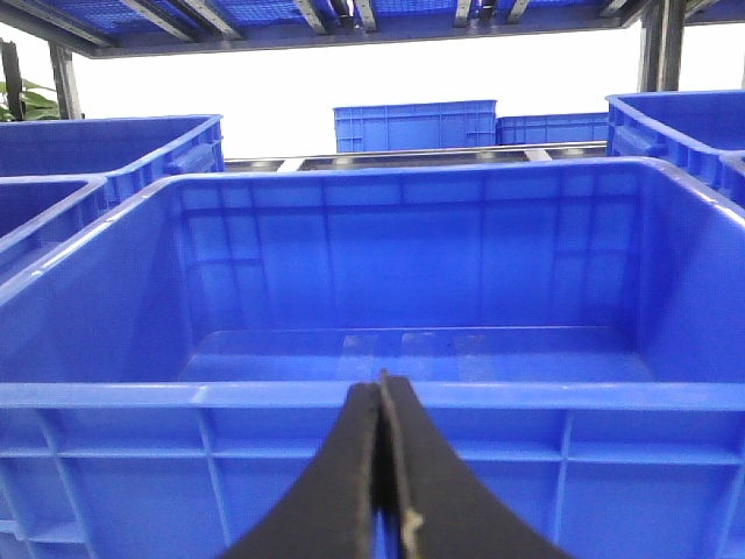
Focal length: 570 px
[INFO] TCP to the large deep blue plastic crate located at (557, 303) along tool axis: 39.0 centimeters
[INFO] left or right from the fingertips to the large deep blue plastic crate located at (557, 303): Right
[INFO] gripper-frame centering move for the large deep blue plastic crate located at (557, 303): 16.8 centimeters right, then 14.8 centimeters down
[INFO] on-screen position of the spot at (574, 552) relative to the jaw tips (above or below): Below
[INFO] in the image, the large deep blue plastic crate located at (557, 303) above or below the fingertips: Above
